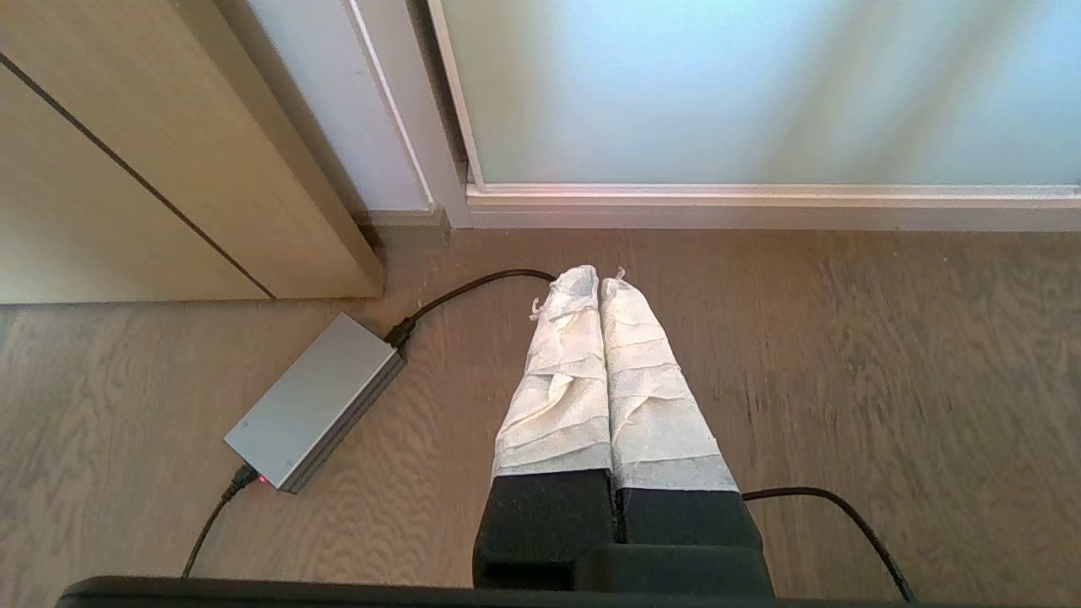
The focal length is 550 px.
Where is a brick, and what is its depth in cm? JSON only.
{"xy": [317, 400], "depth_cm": 69.9}
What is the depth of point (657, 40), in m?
0.56
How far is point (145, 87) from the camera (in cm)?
43.6
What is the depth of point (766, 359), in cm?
75.4
